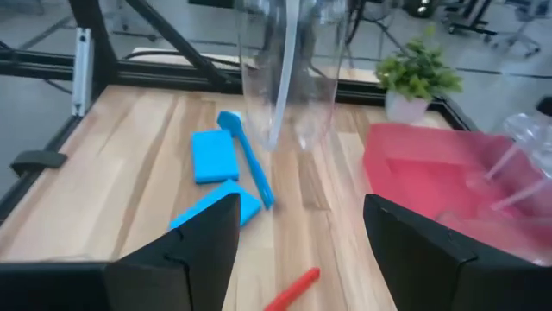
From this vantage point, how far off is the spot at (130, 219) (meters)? 0.334
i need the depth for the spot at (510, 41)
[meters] 3.561
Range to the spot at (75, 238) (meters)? 0.308
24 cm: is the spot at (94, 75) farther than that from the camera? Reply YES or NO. YES
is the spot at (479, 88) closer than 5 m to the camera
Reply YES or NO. YES
